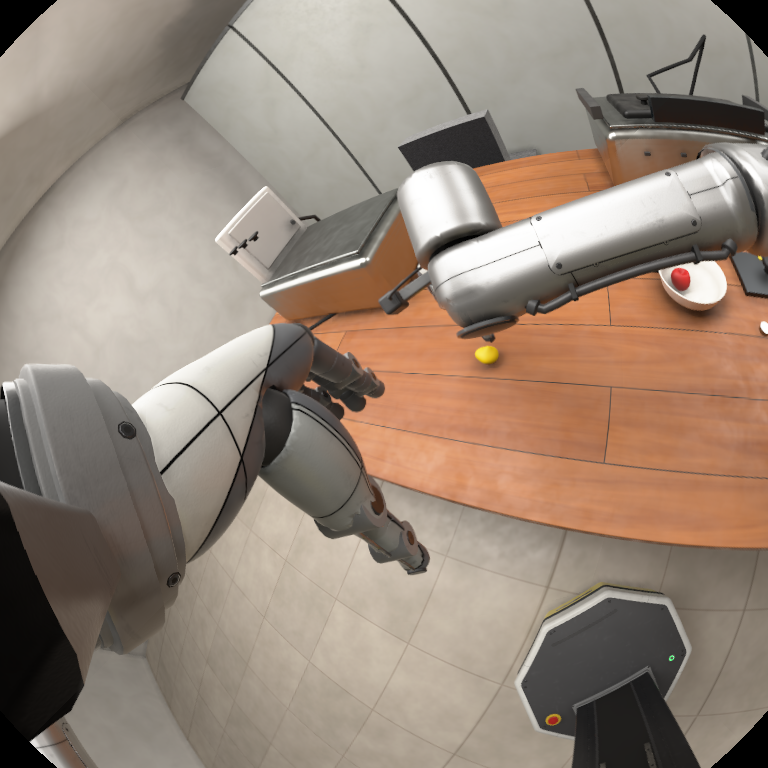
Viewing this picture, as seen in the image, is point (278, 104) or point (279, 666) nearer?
point (279, 666)

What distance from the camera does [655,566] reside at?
629mm

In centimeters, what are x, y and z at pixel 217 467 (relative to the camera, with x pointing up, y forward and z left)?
(-1.8, 5.7, 3.6)

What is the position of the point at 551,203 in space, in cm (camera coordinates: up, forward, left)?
(52.4, 68.0, -48.6)

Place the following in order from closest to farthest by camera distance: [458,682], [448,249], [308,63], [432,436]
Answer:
[448,249] < [432,436] < [458,682] < [308,63]

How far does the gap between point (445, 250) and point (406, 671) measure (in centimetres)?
150.7

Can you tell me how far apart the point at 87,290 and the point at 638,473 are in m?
3.445

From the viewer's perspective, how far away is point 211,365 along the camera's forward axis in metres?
0.073

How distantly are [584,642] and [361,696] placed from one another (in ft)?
3.525

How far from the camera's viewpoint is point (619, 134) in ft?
1.311

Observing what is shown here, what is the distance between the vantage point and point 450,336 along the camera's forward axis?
0.654 metres

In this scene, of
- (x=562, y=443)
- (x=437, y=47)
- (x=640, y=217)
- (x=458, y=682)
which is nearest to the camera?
(x=640, y=217)

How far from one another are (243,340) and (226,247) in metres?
0.995

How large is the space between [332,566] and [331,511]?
158.5 centimetres

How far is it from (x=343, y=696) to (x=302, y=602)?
59.0 centimetres

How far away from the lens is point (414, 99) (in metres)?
1.321

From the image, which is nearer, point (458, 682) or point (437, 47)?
point (458, 682)

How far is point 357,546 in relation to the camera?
1362mm

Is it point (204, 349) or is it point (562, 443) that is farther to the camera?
point (204, 349)

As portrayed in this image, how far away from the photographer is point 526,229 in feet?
0.540

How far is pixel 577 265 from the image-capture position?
150 mm

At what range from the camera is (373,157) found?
185.4 cm

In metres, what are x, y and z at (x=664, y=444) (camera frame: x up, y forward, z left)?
(-0.091, 0.312, -0.421)
